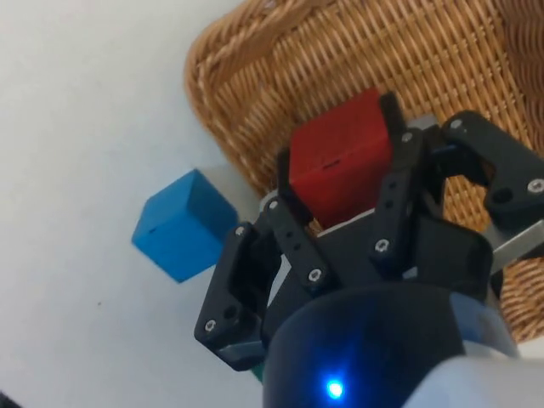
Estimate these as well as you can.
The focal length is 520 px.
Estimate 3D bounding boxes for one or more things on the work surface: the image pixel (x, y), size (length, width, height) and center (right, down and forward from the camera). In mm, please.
blue cube: [184, 228], [50, 50, 50], [-60, 13, 367] mm

